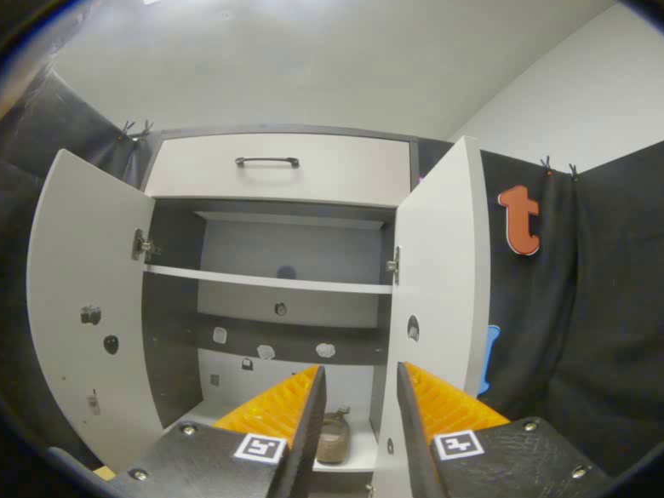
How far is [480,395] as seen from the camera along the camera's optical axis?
2.258 feet

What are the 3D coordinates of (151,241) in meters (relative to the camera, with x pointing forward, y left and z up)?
(0.451, 0.356, 0.018)

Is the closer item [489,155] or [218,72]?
[489,155]

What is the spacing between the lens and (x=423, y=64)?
1492 mm

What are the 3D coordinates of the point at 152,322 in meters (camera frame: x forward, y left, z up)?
(0.469, 0.384, -0.171)

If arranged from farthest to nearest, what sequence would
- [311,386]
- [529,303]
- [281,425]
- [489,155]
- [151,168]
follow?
1. [489,155]
2. [529,303]
3. [151,168]
4. [311,386]
5. [281,425]

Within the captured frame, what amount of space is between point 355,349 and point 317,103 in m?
2.198

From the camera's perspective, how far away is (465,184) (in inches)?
7.97

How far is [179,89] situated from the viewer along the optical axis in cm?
163.3

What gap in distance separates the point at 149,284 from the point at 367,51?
6.558ft

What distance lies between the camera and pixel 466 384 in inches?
6.45

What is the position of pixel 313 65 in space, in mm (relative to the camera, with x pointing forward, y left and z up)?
(1586, 178, 1524)

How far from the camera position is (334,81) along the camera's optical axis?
1.759 m

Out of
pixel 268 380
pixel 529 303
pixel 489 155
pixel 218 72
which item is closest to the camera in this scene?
pixel 268 380

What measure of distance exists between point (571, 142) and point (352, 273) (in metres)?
1.422

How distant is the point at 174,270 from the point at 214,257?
26.2 centimetres

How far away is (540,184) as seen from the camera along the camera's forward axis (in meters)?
0.833

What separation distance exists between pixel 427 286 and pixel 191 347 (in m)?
0.665

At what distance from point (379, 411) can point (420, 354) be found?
1.273ft

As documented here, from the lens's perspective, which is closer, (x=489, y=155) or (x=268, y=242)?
(x=268, y=242)

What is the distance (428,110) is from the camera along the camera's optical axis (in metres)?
2.045

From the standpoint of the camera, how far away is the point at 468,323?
0.178 m

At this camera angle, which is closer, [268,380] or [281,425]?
[281,425]
